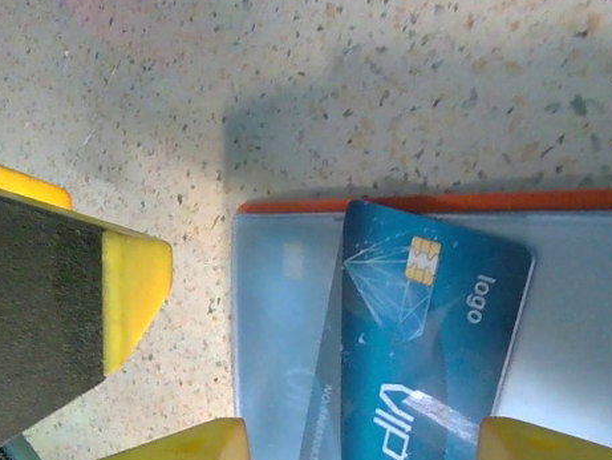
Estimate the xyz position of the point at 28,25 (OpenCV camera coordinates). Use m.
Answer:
(-0.157, -0.115, 0.314)

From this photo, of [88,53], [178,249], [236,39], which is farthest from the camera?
[88,53]

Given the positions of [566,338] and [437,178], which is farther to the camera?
[437,178]

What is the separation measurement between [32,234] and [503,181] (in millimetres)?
106

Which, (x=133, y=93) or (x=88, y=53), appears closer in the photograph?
(x=133, y=93)

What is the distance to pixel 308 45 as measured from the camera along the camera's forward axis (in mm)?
170

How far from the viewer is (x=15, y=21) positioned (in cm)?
32.6

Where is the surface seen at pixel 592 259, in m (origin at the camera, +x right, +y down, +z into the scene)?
(0.061, 0.006, 0.104)

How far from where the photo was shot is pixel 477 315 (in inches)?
4.73

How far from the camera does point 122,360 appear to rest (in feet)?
0.413

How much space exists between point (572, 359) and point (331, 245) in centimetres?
7.2

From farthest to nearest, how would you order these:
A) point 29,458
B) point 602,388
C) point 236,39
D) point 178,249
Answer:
point 29,458 → point 178,249 → point 236,39 → point 602,388

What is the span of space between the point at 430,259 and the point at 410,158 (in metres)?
0.032

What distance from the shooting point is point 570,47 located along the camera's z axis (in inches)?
4.55

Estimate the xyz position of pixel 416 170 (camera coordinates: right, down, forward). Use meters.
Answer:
(0.031, -0.016, 0.144)

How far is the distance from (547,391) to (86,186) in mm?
239

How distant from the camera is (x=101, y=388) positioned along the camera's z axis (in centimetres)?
27.1

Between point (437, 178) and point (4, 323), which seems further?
point (437, 178)

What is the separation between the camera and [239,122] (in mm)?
194

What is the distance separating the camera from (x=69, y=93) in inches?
11.15

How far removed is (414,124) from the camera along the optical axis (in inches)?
5.67

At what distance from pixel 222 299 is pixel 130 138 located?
9.2 cm
